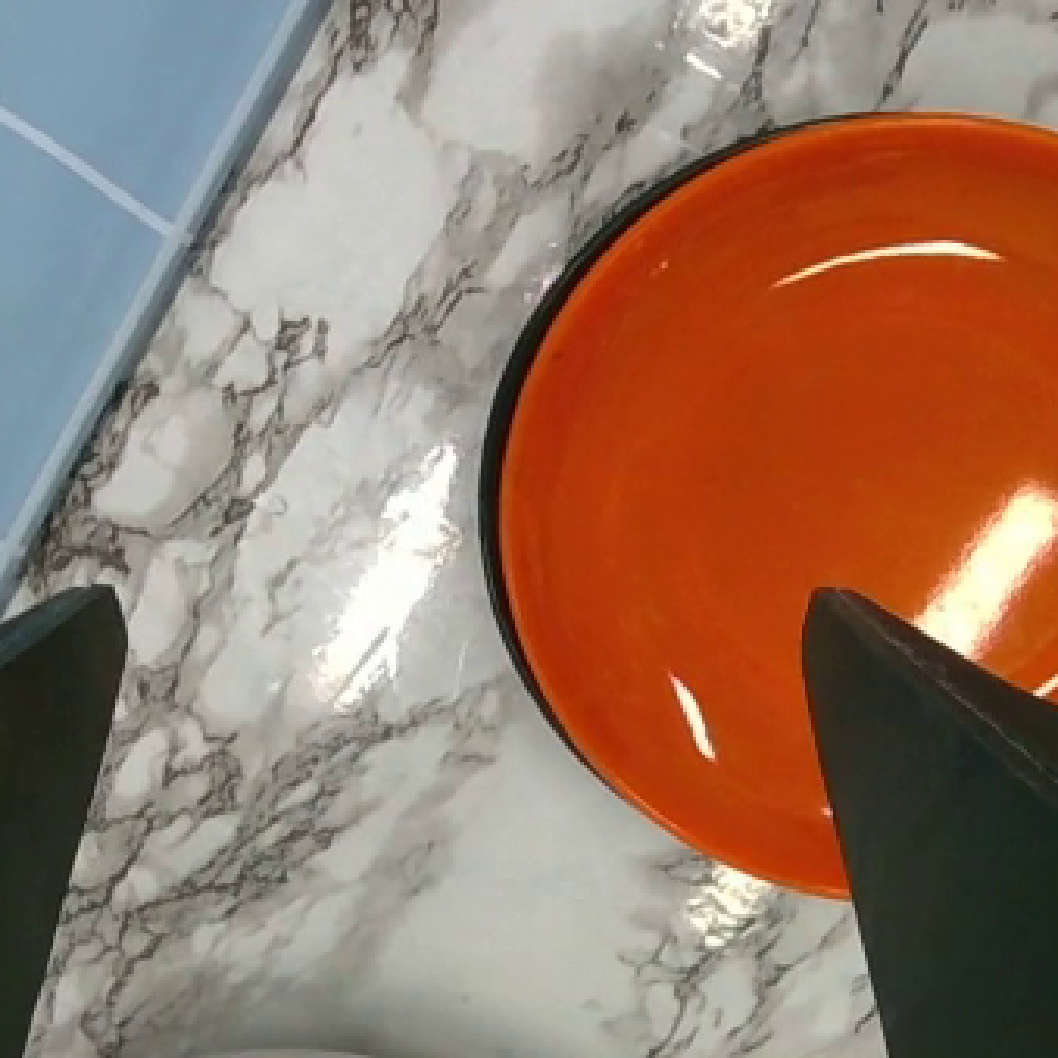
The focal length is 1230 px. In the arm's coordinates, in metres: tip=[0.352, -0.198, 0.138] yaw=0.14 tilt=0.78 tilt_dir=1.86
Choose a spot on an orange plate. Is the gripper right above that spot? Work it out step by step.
Orange plate: at (950, 369)
Going straight down, the gripper lands at: (544, 515)
Error right in the image ≈ 0.078 m
Error up in the image ≈ 0.027 m
Image right, in the arm's axes = (cos(yaw), sin(yaw)) = (cos(0.14), sin(0.14)) = (0.990, 0.140)
Image up, in the arm's axes = (-sin(yaw), cos(yaw)) = (-0.140, 0.990)
Move = error right × image right + error up × image up = 0.078 × (0.990, 0.140) + 0.027 × (-0.140, 0.990) = (0.073, 0.038) m
Target = tip + move = (0.352, -0.198) + (0.073, 0.038) = (0.425, -0.160) m
Distance to move = √(0.073² + 0.038²) = 0.082 m
Lined up (within 0.02 m)? 0.082 ≥ 0.02, so no
